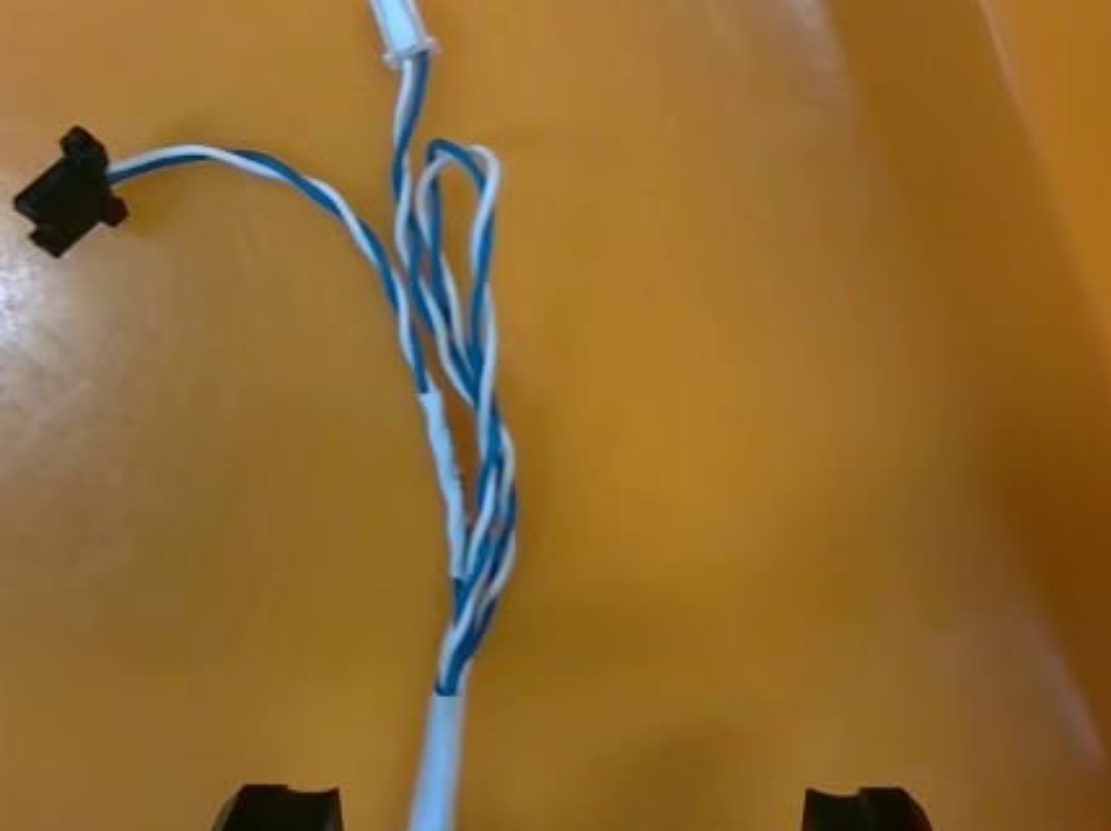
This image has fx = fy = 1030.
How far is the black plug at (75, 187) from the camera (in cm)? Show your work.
Real size: about 1.0 cm
Edges: (21, 217), (108, 170)
Apparent size = sqrt((108 - 21)^2 + (217 - 170)^2) = 99 px
Distance = focal length * real size / apparent size = 1030 * 1.0 / 99 = 10.4 cm
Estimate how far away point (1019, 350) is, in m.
0.123
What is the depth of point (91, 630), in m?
0.129
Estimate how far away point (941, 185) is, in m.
0.120
